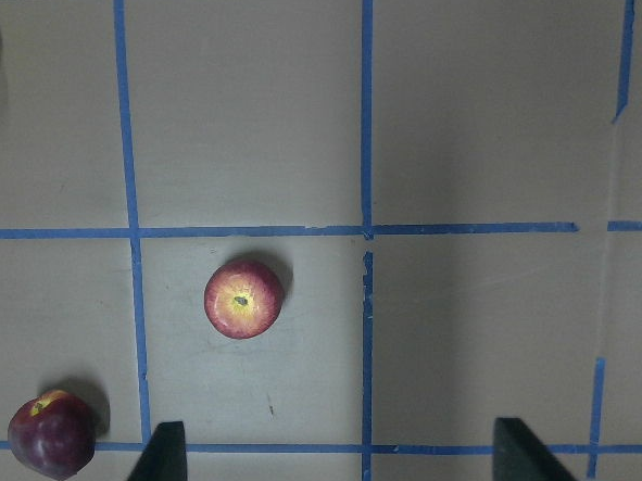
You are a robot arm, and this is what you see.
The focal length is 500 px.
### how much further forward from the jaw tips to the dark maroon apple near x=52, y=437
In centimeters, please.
31.2 cm

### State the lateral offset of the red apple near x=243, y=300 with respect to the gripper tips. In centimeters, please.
left: 6.4 cm

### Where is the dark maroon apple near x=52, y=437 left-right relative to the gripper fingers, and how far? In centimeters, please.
left: 25.3 cm

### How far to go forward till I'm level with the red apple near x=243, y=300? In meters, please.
0.303 m

